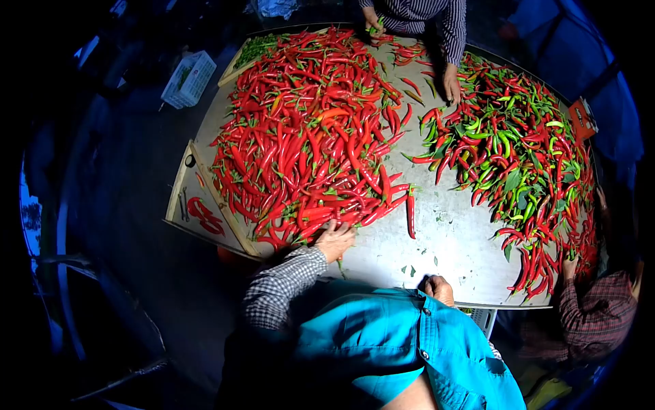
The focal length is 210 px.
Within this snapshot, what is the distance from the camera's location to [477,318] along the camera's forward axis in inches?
37.00

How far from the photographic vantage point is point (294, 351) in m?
0.199

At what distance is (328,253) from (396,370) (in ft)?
1.266

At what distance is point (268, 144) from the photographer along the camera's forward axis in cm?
64.4

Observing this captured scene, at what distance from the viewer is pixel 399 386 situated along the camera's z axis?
0.133m

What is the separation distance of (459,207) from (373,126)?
0.389 meters

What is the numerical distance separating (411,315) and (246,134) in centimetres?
71.8

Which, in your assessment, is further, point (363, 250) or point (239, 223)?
point (239, 223)

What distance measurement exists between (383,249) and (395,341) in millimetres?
417

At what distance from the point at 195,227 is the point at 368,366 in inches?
32.19

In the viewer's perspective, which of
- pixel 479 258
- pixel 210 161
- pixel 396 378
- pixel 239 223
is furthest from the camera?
pixel 210 161

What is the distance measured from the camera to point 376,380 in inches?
5.30

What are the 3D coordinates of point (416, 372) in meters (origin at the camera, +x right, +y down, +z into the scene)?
(0.085, 0.161, 0.144)

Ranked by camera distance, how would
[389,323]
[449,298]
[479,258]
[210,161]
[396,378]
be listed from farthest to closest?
[210,161]
[479,258]
[449,298]
[389,323]
[396,378]

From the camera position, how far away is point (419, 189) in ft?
2.025

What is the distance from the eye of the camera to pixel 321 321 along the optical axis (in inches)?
10.33

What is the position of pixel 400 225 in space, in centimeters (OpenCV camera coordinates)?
(21.7, 5.3, 61.4)

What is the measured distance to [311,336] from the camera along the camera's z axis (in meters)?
0.226

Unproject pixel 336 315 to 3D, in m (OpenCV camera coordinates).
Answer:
(0.010, 0.151, 0.269)

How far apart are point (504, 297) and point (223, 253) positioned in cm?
127.4

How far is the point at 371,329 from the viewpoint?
0.723 ft

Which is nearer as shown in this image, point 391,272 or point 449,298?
point 449,298

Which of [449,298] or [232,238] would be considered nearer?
[449,298]
